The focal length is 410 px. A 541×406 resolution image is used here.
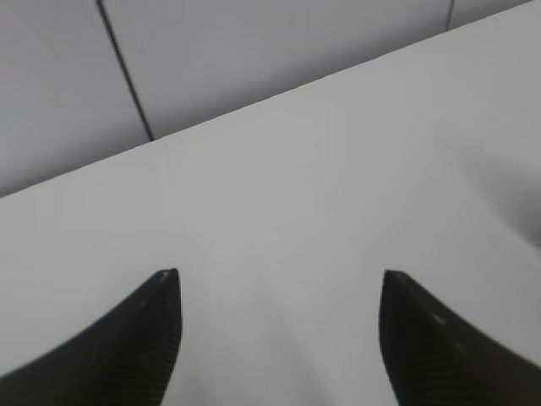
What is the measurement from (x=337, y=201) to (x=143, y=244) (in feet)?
0.55

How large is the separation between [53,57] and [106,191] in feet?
0.42

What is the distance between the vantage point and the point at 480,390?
6.8 centimetres

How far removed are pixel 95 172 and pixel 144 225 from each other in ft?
0.33

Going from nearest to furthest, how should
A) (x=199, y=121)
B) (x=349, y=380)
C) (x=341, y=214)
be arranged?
(x=349, y=380) → (x=341, y=214) → (x=199, y=121)

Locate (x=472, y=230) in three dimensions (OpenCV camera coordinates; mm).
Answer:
(152, 31, 315)

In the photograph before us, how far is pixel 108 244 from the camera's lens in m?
0.35

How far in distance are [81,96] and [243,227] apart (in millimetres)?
204

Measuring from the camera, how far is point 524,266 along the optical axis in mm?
288

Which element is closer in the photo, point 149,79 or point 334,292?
point 334,292

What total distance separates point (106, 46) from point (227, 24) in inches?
4.68

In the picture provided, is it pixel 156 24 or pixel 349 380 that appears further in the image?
pixel 156 24

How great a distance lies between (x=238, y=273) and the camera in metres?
0.32

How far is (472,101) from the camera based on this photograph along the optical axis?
423 mm

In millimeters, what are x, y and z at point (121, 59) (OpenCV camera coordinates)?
(-142, -123, 399)

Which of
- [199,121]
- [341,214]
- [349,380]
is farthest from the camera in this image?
[199,121]

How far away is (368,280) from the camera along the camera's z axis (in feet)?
0.97

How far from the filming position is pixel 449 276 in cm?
29.0

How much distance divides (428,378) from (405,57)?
0.47m

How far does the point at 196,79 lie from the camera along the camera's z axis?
44.3cm

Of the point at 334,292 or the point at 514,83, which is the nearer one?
the point at 334,292

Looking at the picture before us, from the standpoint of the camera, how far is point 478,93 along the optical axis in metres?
0.43

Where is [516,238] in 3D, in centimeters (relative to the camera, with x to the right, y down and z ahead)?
(17.8, 3.6, 30.5)
